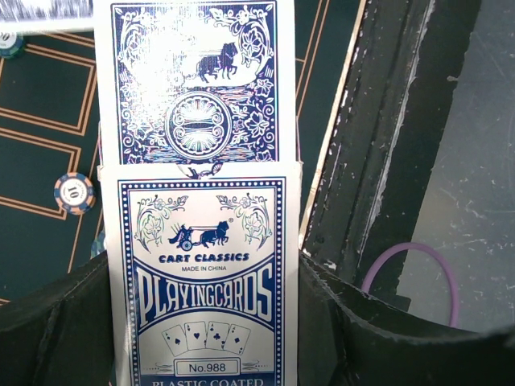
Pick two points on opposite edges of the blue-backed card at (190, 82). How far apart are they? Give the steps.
Physical span ≈ 6.2 cm
Edge pixels: (99, 82), (294, 82)
Apparent span = 294 - 99 = 195 px
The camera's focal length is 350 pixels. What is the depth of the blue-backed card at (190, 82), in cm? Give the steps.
Depth = focal length × physical span / apparent span = 350 × 6.2 / 195 = 11.1 cm
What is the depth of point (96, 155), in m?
0.363
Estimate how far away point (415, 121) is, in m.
0.359
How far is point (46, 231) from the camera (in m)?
0.368
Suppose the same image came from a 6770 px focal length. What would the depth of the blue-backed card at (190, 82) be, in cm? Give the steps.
Depth = focal length × physical span / apparent span = 6770 × 6.2 / 195 = 215.3 cm
